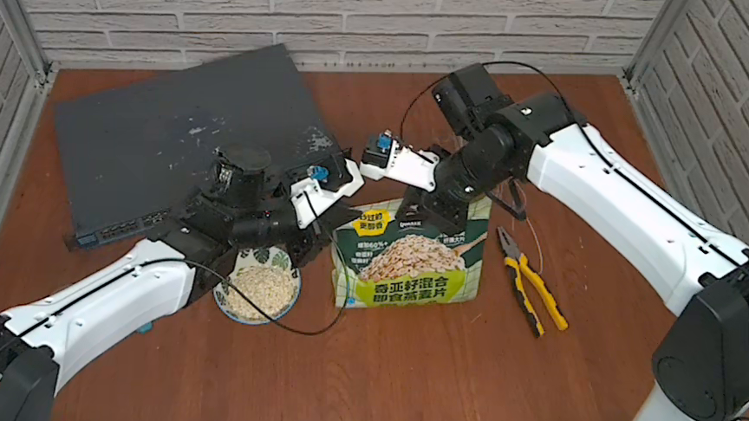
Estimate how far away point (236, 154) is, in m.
0.668
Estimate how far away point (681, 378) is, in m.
0.492
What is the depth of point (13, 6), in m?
1.124
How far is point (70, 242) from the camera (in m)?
0.959
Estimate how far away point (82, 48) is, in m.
1.242
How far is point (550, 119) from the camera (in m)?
0.598
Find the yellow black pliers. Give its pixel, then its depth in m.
(518, 265), 0.954 m
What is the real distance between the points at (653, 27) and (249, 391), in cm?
97.0
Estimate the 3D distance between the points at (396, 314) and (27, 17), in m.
0.843
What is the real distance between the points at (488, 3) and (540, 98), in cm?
57.9
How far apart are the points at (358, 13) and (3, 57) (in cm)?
65.9
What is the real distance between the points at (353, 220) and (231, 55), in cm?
54.8
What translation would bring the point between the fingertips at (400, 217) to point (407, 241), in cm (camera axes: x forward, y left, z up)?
2.5, -1.4, -3.5
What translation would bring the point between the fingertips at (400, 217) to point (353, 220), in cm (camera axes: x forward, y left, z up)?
-1.6, 6.3, -0.1
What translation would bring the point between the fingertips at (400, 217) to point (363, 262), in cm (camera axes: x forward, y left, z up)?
1.5, 4.7, -6.2
